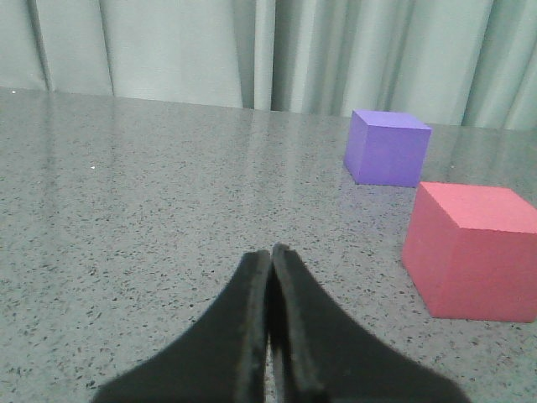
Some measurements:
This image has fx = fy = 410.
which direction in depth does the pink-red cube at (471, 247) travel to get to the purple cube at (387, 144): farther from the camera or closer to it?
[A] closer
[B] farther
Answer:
[B]
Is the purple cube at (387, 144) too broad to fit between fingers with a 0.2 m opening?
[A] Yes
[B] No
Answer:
[B]
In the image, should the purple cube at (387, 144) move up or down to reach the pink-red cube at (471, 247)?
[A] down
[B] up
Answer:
[A]
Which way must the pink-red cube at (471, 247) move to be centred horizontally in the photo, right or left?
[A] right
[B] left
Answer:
[B]
